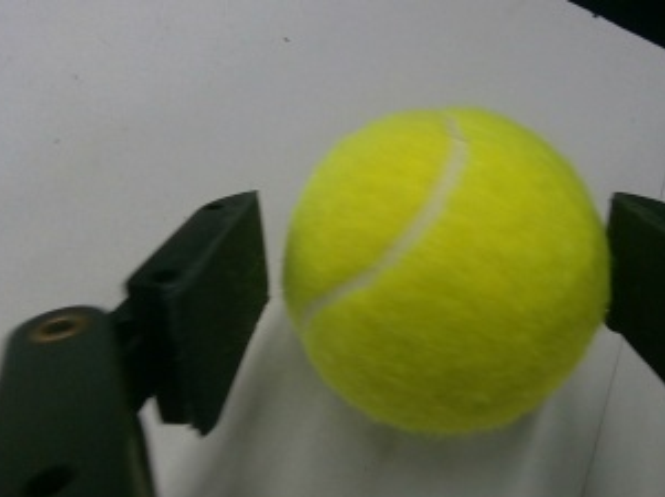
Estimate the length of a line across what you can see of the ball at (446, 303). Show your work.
Physical size ≈ 5.9 cm
Endpoints: (446, 109), (446, 434)
Size in pixels = 434 − 109 = 325 px
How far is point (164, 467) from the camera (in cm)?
10.5
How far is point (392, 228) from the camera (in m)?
0.075
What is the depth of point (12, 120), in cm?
13.9
